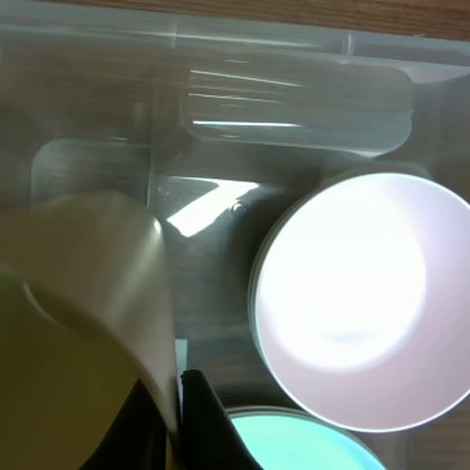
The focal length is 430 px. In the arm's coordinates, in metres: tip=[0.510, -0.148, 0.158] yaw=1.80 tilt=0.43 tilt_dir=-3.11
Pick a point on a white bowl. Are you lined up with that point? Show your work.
White bowl: pixel (379, 281)
Where the gripper would land: (150, 283)
Gap right in the image ≈ 0.114 m
Gap up in the image ≈ 0.008 m
Image right, in the arm's axes = (cos(yaw), sin(yaw)) = (cos(1.80), sin(1.80)) = (-0.227, 0.974)
Image up, in the arm's axes = (-sin(yaw), cos(yaw)) = (-0.974, -0.227)
Move = gap right × image right + gap up × image up = 0.114 × (-0.227, 0.974) + 0.008 × (-0.974, -0.227) = (-0.034, 0.109) m
Target = tip + move = (0.510, -0.148) + (-0.034, 0.109) = (0.476, -0.039) m
Length of the move = √((-0.034)² + 0.109²) = 0.114 m
Lined up (within 0.02 m)? 0.114 ≥ 0.02, so no
